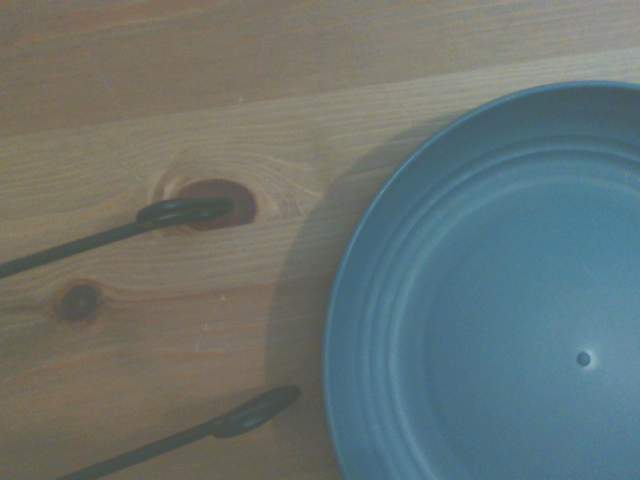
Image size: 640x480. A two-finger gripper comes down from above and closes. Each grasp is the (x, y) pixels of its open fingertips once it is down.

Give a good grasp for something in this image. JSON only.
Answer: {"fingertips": [[206, 384], [240, 468]]}

